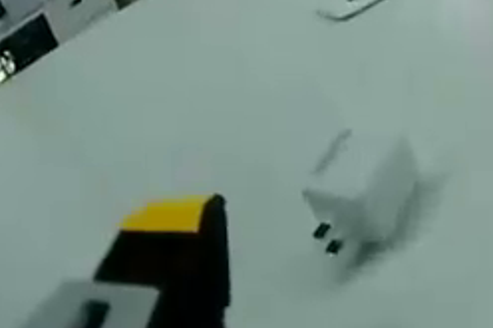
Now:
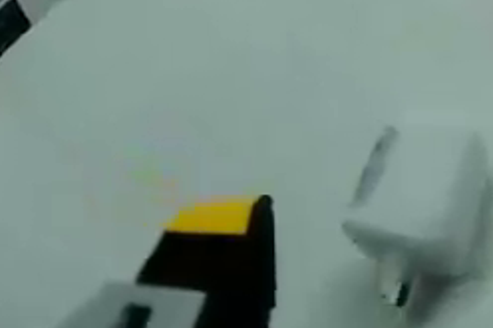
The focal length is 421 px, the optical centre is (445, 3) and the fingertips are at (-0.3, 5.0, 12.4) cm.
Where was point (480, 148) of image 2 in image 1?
[407, 152]
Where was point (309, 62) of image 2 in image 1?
[307, 92]
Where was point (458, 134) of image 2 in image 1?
[393, 139]
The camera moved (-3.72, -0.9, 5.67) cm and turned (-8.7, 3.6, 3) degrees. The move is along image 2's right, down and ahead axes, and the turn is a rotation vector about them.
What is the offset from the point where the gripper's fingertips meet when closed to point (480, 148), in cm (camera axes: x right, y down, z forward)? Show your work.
Match in image 1: (407, 152)
Lens distortion: small
With the camera's turn undone = (407, 152) rotated by (8.7, -3.6, -3) degrees = (388, 86)
Parallax in x = 388 − 480 = -92 px
Pixels from centre = 388 − 445 = -57 px
Depth = (focal length × move right − pixels from centre × move ahead) ÷ parallax = (421 × (-3.72) − (-57) × 5.67) ÷ (-92) = (-1566.12 − (-323.19)) ÷ (-92) = -1242.93 ÷ (-92) = 13.5 cm
Right of the camera ≈ 1.2 cm
Down from the camera ≈ 4.9 cm
Offset = (right, down, depth) − fingertips = (1.2, 4.9, 13.5) − (-0.3, 5.0, 12.4) = (1.5, -0.1, 1.1) cm
Between the fingers? maybe
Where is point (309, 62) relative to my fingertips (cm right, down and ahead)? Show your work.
Match in image 1: (307, 92)
Lens distortion: too large to triangulate
Estimated depth ≈ 24.3 cm
Right of the camera ≈ -8.2 cm
Down from the camera ≈ 3.6 cm
Offset = (right, down, depth) − fingertips = (-8.2, 3.6, 24.3) − (-0.3, 5.0, 12.4) = (-7.9, -1.4, 11.9) cm
Between the fingers? no
